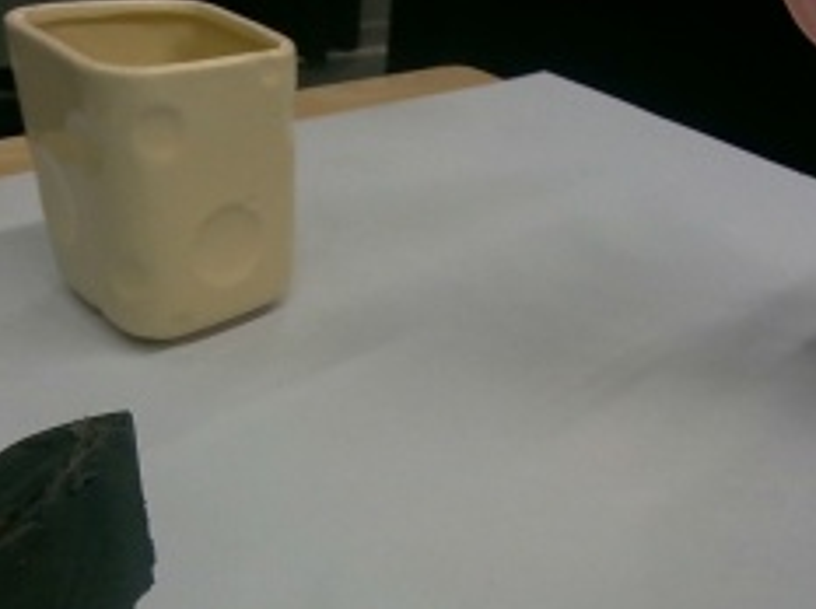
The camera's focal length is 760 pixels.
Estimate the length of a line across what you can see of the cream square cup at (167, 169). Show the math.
Actual size ≈ 9.5 cm
Edge pixels: (36, 169), (292, 169)
Size in pixels = 292 - 36 = 256 px
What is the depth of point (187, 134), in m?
0.260
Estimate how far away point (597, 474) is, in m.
0.289
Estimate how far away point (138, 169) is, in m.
0.257
